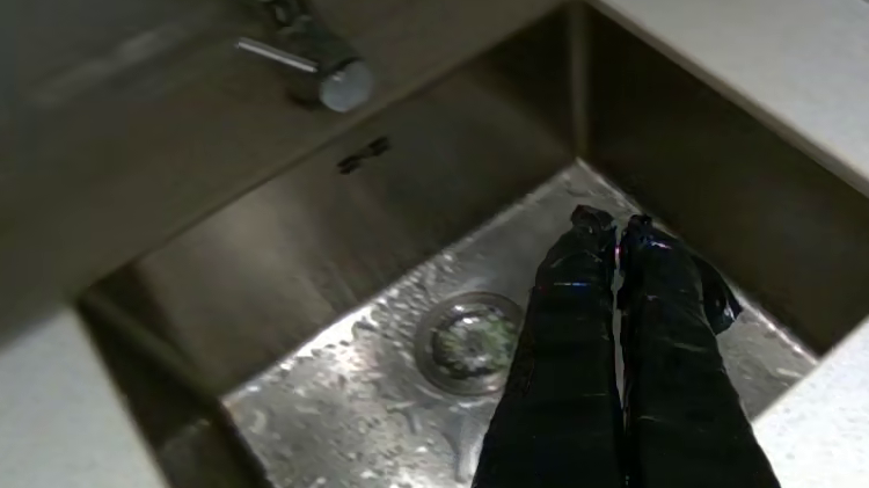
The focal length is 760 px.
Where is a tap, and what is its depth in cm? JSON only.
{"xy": [331, 79], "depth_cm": 58.9}
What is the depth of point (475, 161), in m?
0.75
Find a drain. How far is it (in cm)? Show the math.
Pixel: (470, 326)
Edges: (452, 392), (477, 293)
Apparent size = sqrt((477 - 452)^2 + (392 - 293)^2) = 102 px
Real size ≈ 11.1 cm
Depth = focal length * real size / apparent size = 760 * 11.1 / 102 = 82.7 cm
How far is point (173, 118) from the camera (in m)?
0.65
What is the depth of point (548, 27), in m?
0.70
